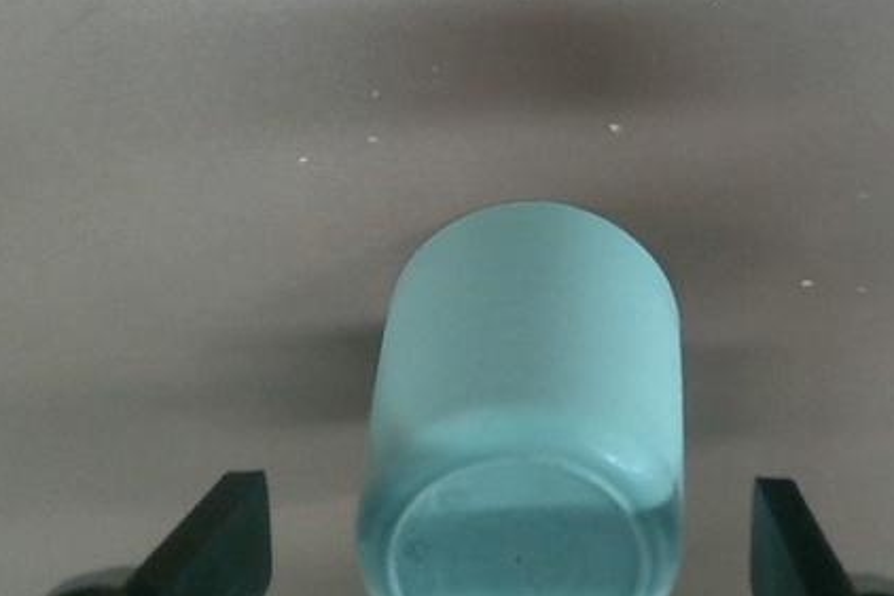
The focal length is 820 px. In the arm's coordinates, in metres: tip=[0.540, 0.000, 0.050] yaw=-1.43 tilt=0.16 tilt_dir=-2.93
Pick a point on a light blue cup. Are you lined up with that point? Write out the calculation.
Light blue cup: at (517, 529)
Going straight down, the gripper lands at: (519, 497)
Offset right in the image ≈ 0.001 m
Offset up in the image ≈ 0.013 m (measured parallel to the ground, though from here the point appears below the landing spot)
Image right, in the arm's axes = (cos(yaw), sin(yaw)) = (cos(-1.43), sin(-1.43)) = (0.140, -0.990)
Image up, in the arm's axes = (-sin(yaw), cos(yaw)) = (0.990, 0.140)
Move = offset right × image right + offset up × image up = 0.001 × (0.140, -0.990) + 0.013 × (0.990, 0.140) = (0.013, 0.001) m
Goal = tip + move = (0.540, 0.000) + (0.013, 0.001) = (0.553, 0.001) m
Distance to move = √(0.013² + 0.001²) = 0.013 m
Lined up (within 0.02 m)? 0.013 < 0.02, so yes
